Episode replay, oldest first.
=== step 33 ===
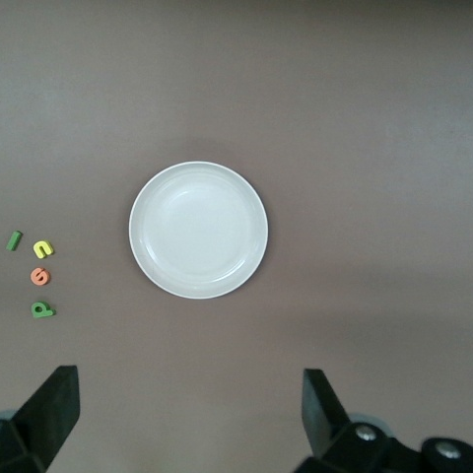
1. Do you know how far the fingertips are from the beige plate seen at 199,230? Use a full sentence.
The straight-line distance between the gripper tips and the beige plate seen at 199,230 is 406 mm.
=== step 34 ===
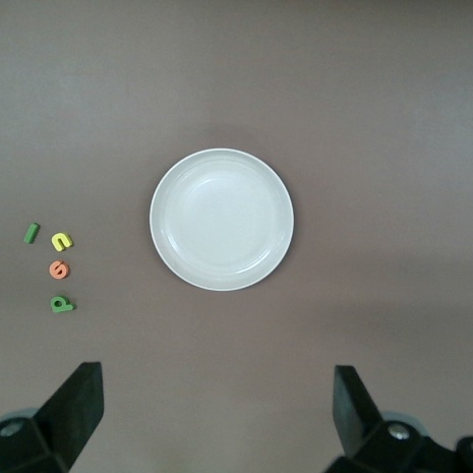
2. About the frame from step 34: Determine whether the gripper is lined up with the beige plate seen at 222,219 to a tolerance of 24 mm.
no
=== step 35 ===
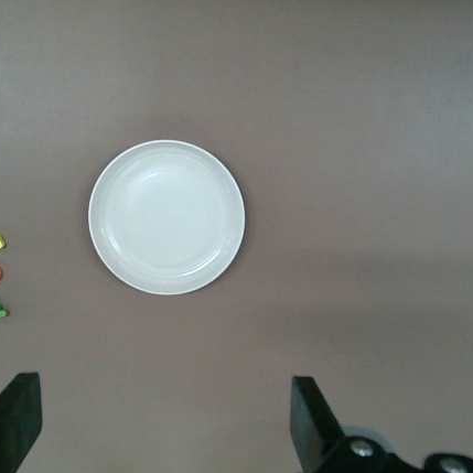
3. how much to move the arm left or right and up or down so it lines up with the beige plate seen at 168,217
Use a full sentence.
For a straight-on approach to the beige plate seen at 168,217, shift the end effector 24 mm to the left and 29 mm up.
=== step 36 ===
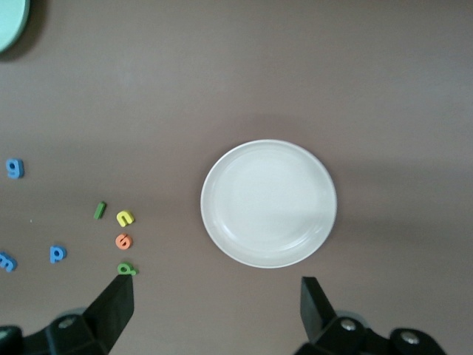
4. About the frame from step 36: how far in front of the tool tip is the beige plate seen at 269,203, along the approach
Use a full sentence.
The approach depth from the fingertips to the beige plate seen at 269,203 is about 276 mm.
